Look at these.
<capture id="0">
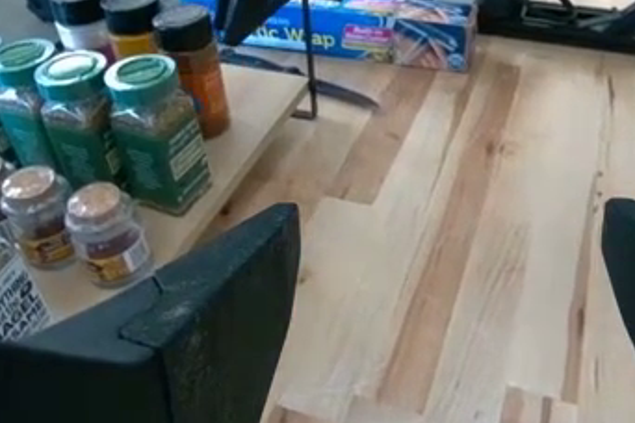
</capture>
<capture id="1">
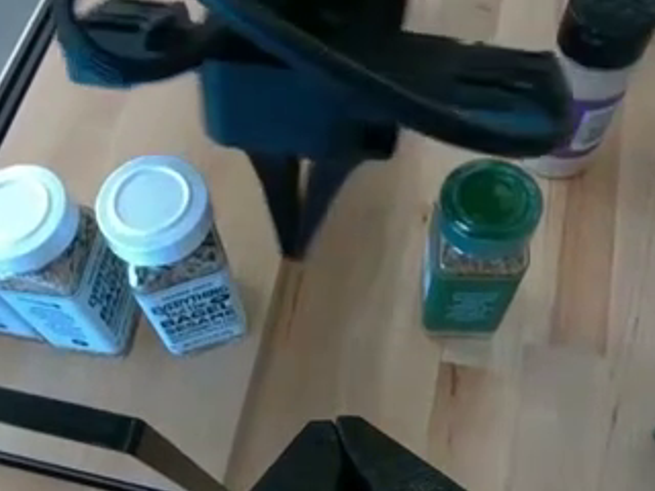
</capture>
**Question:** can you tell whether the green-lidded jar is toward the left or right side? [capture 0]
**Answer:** left

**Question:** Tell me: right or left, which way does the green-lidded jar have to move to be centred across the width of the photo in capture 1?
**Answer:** left

